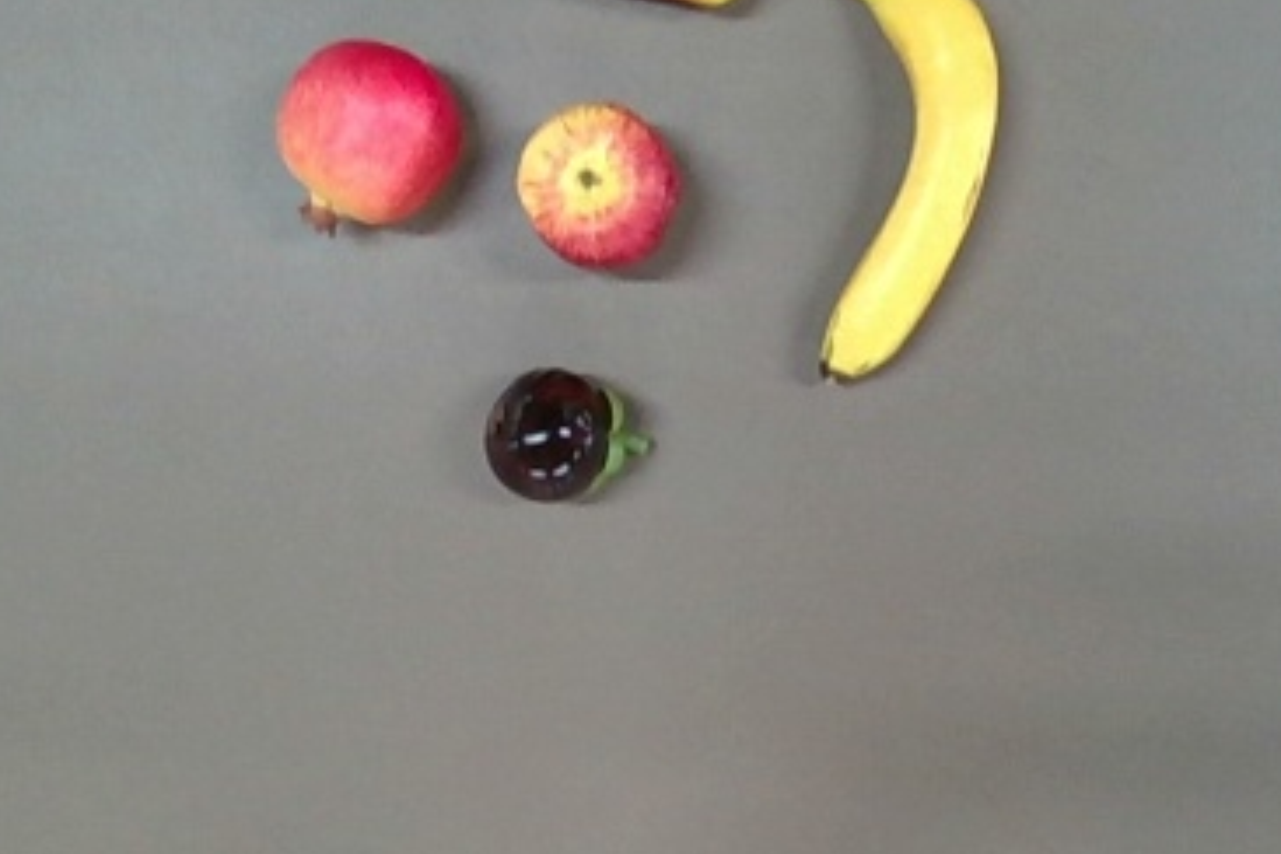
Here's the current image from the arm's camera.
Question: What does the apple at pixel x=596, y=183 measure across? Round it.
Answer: Approx. 0.07m

